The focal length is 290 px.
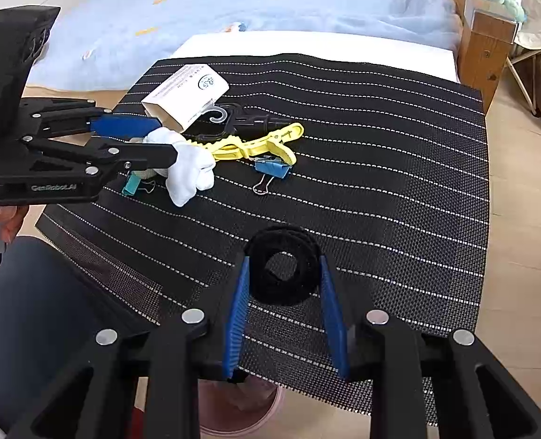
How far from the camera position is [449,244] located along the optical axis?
0.541 feet

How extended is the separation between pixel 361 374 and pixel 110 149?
0.18m

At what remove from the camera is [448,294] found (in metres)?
0.15

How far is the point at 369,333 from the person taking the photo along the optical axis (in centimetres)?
7.5

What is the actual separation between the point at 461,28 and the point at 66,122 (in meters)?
0.53

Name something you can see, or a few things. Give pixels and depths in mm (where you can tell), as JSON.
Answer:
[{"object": "pinkish bin", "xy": [245, 409], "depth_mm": 508}, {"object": "black ring-shaped roll", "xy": [282, 294]}]

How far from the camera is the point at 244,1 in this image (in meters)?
0.60

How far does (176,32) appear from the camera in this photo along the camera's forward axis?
0.55 meters

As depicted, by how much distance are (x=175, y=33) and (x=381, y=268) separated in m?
0.66

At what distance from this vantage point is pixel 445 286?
0.15 m

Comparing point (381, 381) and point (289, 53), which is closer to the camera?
point (381, 381)

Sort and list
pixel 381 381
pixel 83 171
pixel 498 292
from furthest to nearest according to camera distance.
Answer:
1. pixel 498 292
2. pixel 83 171
3. pixel 381 381

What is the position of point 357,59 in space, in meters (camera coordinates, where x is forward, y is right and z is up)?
(0.271, 0.095, 0.173)

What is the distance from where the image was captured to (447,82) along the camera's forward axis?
0.754ft

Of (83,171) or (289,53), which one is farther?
(289,53)

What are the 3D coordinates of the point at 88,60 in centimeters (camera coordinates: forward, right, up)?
(63.1, -54.5, 44.9)

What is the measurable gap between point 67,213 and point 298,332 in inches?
10.36

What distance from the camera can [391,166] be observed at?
19.9 centimetres
